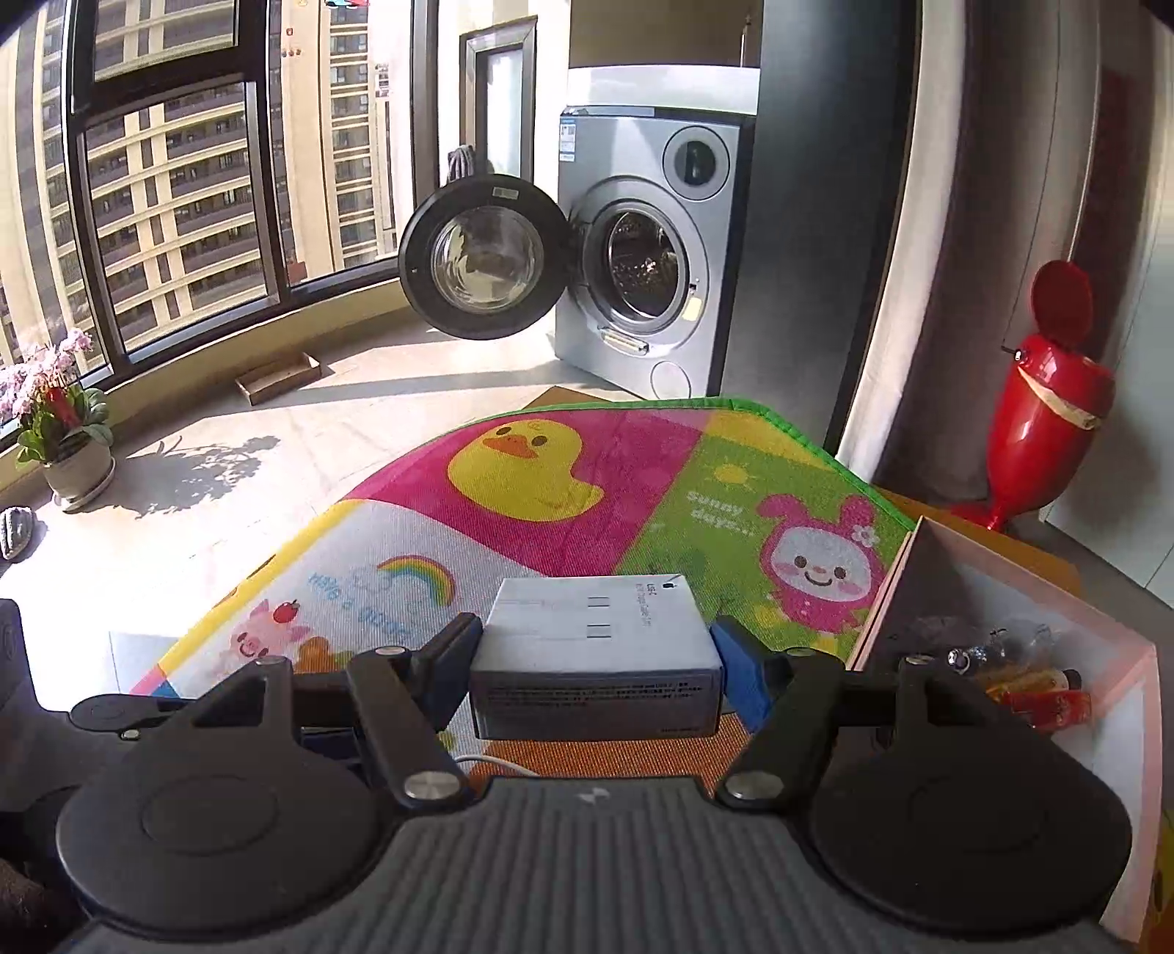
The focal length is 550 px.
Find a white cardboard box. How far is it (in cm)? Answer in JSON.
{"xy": [599, 646], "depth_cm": 11.7}
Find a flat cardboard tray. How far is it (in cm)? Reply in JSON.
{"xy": [279, 376], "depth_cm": 163.5}
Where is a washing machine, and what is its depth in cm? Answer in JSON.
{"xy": [646, 250], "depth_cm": 139.9}
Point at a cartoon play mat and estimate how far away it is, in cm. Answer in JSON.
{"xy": [588, 470], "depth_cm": 41.1}
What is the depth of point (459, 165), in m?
1.705
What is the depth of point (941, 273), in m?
0.887
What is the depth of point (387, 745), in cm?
6.4
